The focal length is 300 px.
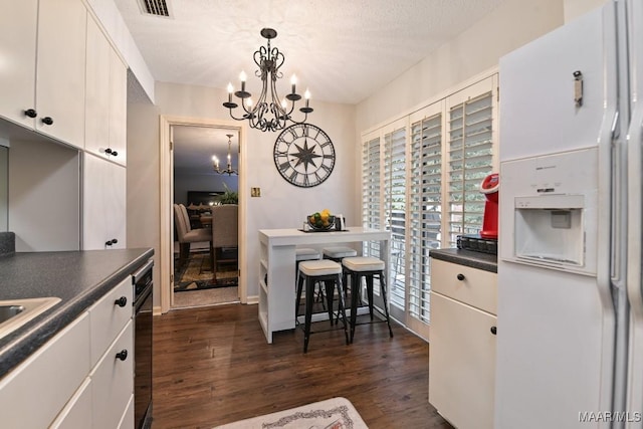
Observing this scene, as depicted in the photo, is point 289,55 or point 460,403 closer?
point 460,403

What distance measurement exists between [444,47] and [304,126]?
1.79 metres

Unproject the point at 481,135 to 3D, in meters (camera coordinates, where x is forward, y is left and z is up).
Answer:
(2.03, -1.10, 0.54)

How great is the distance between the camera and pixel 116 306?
1.08 m

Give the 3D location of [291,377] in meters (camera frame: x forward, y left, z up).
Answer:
(2.05, 0.20, -1.13)

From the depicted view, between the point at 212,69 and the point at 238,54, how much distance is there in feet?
1.51

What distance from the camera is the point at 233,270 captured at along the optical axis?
5238 millimetres

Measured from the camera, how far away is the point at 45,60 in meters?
1.24

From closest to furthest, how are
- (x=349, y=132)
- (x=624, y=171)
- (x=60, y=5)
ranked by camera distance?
(x=624, y=171)
(x=60, y=5)
(x=349, y=132)

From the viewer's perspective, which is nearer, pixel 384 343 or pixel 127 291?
pixel 127 291

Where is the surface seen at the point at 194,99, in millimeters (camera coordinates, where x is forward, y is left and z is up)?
(3322, 1422, 1281)

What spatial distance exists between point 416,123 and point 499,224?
173 cm

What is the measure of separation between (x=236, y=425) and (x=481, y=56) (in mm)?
2824

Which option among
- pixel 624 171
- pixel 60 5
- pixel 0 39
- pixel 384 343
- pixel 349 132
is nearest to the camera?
pixel 624 171

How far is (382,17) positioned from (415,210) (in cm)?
155

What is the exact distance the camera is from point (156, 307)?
3211 millimetres

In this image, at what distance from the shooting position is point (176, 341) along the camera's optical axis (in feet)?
8.50

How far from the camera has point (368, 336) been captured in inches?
106

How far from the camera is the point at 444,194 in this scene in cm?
234

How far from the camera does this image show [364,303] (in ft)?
11.3

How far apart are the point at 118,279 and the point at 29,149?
102 centimetres

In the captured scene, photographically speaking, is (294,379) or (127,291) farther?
(294,379)

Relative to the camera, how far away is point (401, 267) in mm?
2945
